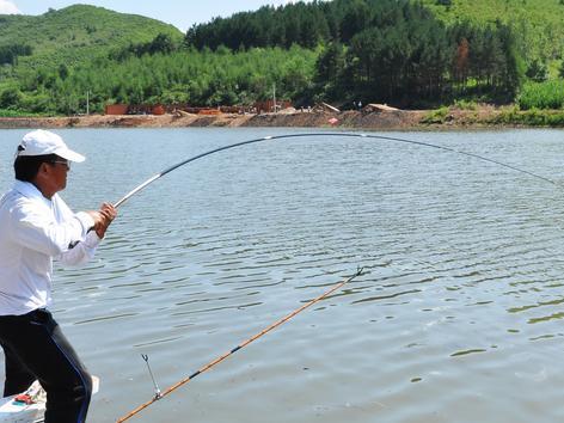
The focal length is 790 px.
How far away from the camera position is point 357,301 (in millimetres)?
10865

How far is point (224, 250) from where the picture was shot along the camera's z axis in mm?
14967

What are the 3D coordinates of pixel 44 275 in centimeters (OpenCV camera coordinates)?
(-147, 40, 495)

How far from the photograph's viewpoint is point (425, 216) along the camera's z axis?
19220mm

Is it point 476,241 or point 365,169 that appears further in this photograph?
point 365,169

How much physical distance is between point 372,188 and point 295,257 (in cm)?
1222

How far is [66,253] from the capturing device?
4.90 metres

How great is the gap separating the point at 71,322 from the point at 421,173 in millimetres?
22179

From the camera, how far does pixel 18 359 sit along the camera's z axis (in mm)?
5093

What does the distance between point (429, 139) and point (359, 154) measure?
15805 mm

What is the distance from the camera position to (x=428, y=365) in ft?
27.1

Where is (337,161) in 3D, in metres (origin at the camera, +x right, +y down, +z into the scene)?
(2.66, -2.37, 37.91)

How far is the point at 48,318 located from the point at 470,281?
27.3 feet

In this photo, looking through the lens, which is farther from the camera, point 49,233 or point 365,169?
point 365,169

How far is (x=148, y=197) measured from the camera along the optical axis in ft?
78.1

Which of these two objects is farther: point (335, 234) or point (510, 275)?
point (335, 234)

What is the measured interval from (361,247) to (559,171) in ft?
60.7

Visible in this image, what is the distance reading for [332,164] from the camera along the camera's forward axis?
36.4 metres

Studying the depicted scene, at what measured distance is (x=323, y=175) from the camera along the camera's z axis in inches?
1221

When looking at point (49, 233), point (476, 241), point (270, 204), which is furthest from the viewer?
point (270, 204)

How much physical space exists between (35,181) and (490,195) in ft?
65.3

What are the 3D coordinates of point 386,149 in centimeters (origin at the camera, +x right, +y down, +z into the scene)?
(611, -359, 4616)

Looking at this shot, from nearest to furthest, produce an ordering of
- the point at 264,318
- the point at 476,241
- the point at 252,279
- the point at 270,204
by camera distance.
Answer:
the point at 264,318 < the point at 252,279 < the point at 476,241 < the point at 270,204
